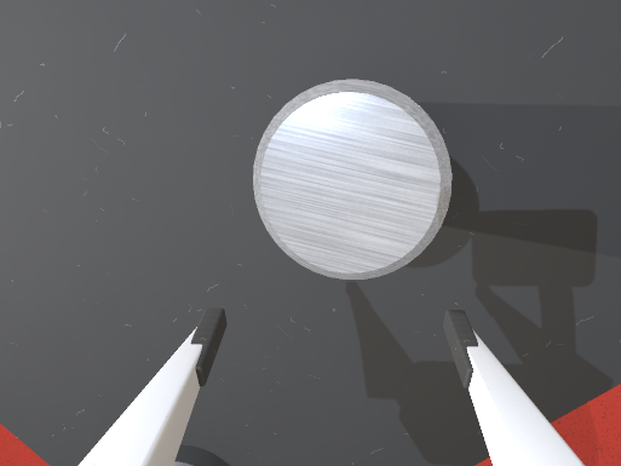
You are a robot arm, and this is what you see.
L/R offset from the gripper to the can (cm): 0.6 right
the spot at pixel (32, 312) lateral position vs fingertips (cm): 24.0 left
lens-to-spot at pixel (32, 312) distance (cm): 31.2
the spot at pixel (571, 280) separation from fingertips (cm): 18.9
